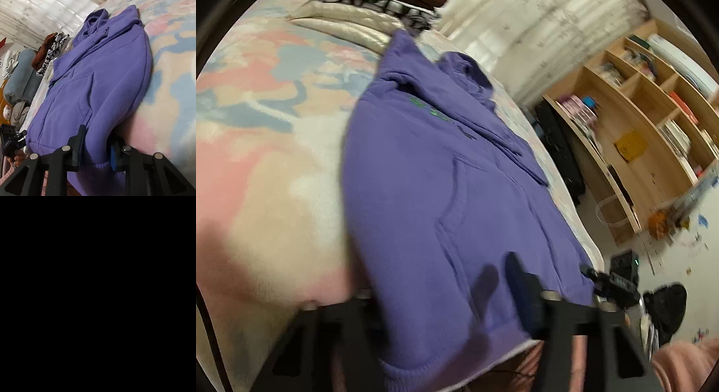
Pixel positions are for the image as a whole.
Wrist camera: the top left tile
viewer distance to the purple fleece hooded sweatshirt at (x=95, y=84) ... 18.4 centimeters
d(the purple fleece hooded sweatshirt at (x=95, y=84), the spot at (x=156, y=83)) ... 10.9 centimeters
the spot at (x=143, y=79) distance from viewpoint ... 10.5 centimeters
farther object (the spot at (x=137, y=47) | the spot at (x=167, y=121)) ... The spot at (x=137, y=47)
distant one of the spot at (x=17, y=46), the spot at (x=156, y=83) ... The spot at (x=17, y=46)
